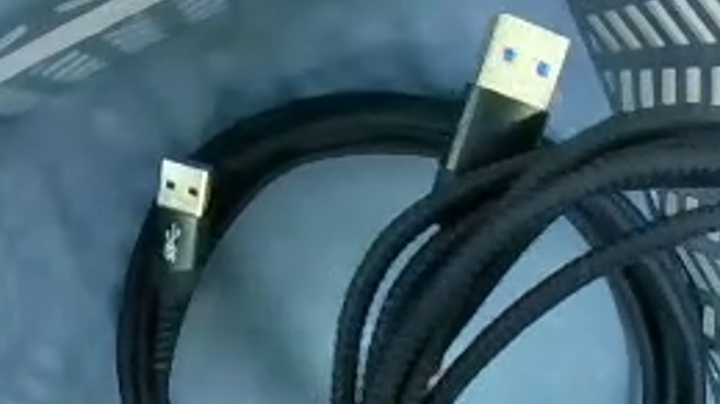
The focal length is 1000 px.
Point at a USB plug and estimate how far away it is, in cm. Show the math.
Pixel: (499, 128)
Endpoints: (488, 162), (537, 26)
Span in the image = √((537 - 488)² + (162 - 26)²) = 145 px
Actual span ≈ 2.2 cm
Depth = focal length · actual span / span in the image = 1000 · 2.2 / 145 = 15.2 cm
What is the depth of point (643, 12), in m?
0.223
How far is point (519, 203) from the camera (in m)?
0.138
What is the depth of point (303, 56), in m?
0.260
